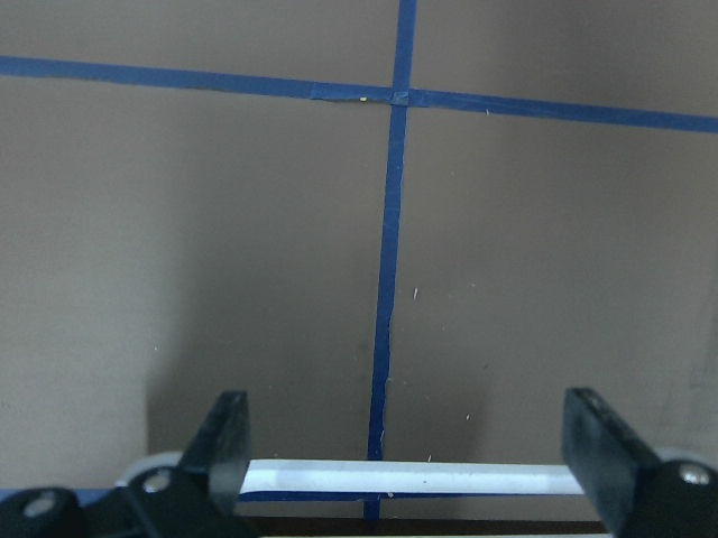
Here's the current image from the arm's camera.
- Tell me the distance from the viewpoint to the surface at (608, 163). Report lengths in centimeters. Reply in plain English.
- The z-distance from the camera to the surface at (608, 163) is 31.9 centimeters.
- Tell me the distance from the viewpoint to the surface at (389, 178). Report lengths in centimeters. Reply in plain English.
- The z-distance from the camera to the surface at (389, 178) is 30.3 centimeters.
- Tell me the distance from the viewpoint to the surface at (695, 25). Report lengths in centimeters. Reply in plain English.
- The z-distance from the camera to the surface at (695, 25) is 31.9 centimeters.
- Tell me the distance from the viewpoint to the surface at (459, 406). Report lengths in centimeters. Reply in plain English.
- The z-distance from the camera to the surface at (459, 406) is 32.1 centimeters.
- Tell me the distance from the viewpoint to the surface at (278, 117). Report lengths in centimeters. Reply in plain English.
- The z-distance from the camera to the surface at (278, 117) is 29.2 centimeters.
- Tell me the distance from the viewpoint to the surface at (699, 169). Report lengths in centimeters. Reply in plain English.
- The z-distance from the camera to the surface at (699, 169) is 32.8 centimeters.
